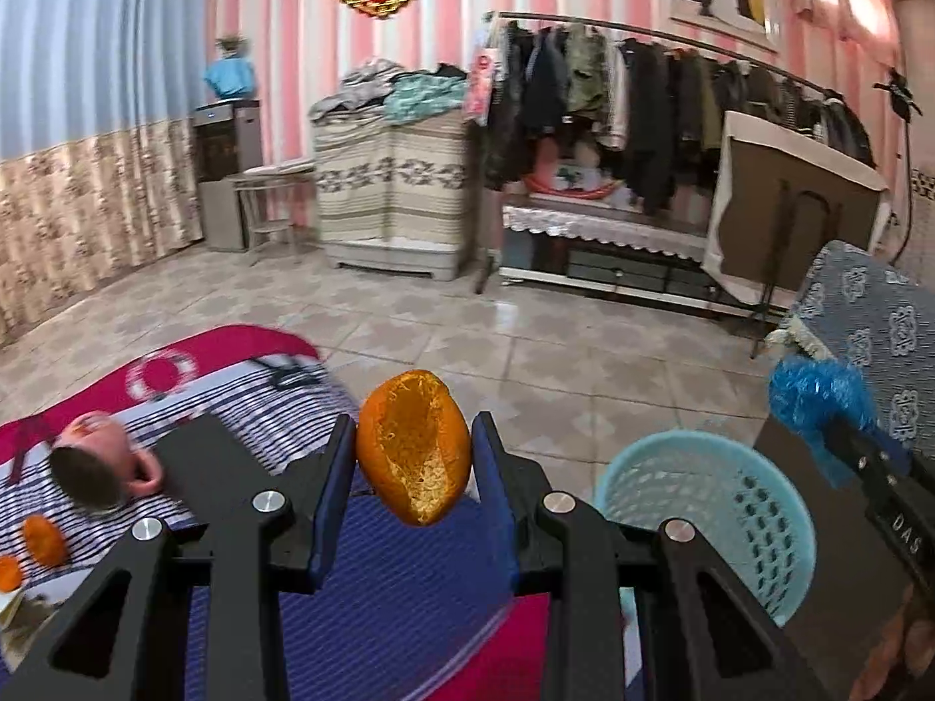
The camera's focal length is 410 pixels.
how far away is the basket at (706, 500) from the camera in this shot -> I'd say 35.3 cm.
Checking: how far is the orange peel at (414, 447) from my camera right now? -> It's roughly 10.8 cm from the lens.
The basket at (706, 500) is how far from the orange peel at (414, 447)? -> About 45.2 cm, straight-line.
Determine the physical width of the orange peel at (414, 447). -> Close to 3.2 cm.
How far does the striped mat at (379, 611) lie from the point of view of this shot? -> 21.5 cm or so.
